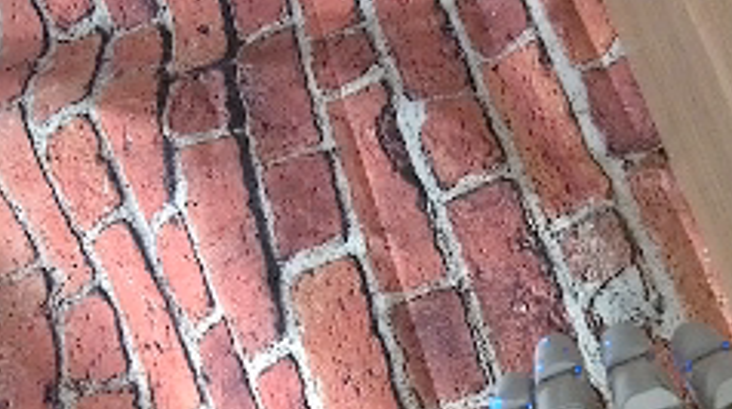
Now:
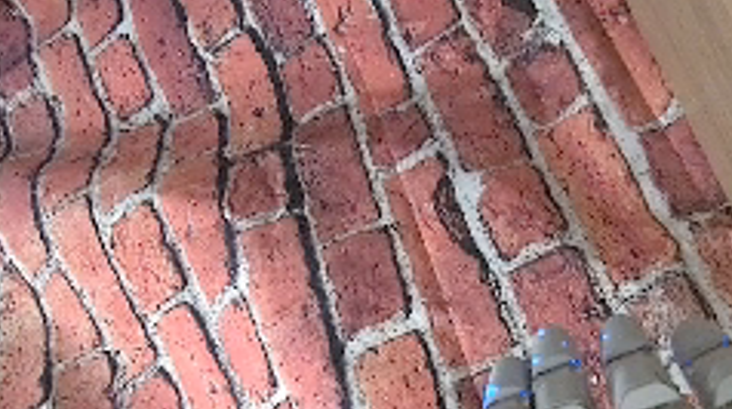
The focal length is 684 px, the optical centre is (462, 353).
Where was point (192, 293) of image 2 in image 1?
[130, 210]
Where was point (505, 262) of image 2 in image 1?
[444, 192]
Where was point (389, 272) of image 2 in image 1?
[328, 196]
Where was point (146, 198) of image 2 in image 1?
[83, 110]
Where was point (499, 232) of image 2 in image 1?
[439, 161]
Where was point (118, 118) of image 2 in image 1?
[57, 27]
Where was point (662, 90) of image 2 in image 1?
[606, 29]
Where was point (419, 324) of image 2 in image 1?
[356, 248]
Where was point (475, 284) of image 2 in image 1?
[413, 211]
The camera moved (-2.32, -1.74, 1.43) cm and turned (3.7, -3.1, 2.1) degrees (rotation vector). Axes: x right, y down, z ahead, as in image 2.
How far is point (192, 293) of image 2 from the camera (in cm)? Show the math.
Match in image 1: (130, 210)
Lens distortion: small, but non-square pixels can throw off triangulation
Estimated depth ≈ 62.3 cm
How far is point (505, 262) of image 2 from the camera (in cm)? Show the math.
Match in image 1: (444, 192)
Lens distortion: small, but non-square pixels can throw off triangulation
Estimated depth ≈ 53.8 cm
